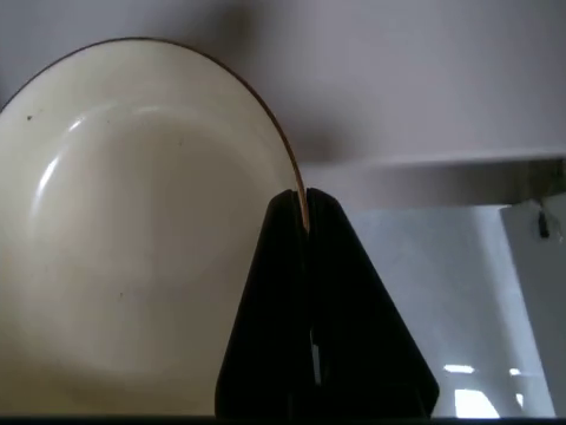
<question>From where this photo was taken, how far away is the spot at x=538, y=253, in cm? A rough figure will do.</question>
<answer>about 38 centimeters</answer>
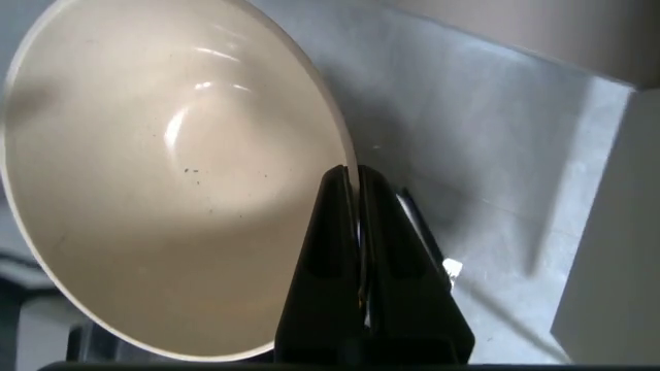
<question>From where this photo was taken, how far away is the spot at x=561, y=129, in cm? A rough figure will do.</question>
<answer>about 58 centimeters</answer>
